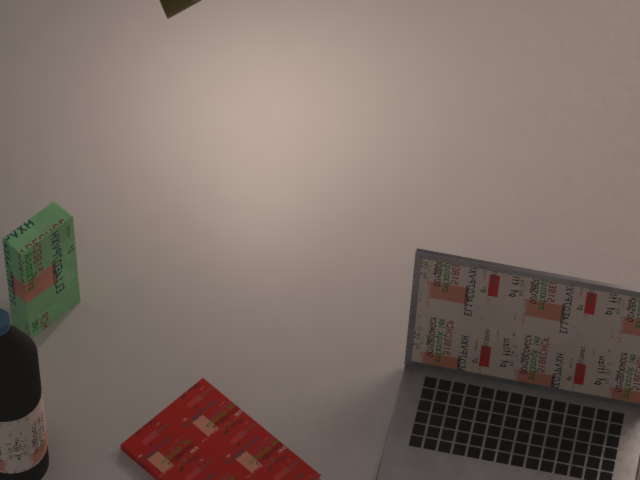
the box @ (42, 269) camera distance	12.6 ft.
straight-line distance the box @ (42, 269) to the laptop @ (515, 376)	2.1 ft.
the point at (251, 460) depth value	12.5 ft.
estimated depth of the laptop @ (515, 376)	12.7 ft.
the point at (427, 396) depth	12.7 ft.
